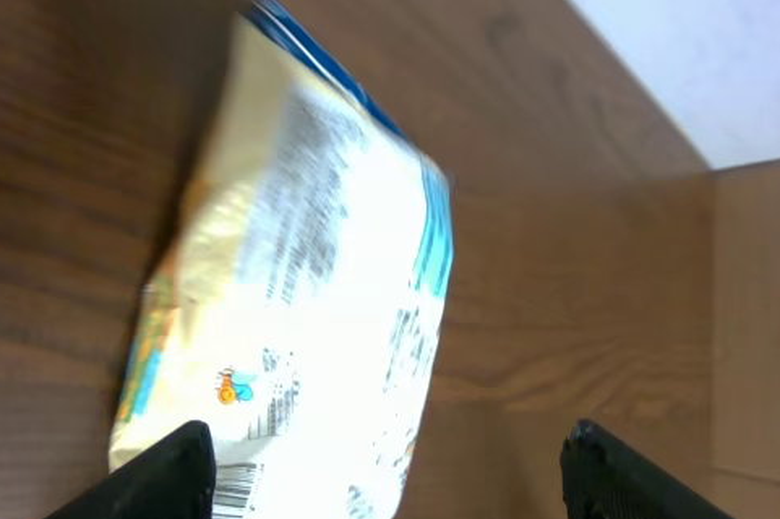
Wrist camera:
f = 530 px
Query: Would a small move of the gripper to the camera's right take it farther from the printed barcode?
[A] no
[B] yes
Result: [B] yes
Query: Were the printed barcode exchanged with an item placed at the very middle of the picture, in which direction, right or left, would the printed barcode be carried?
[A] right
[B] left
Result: [A] right
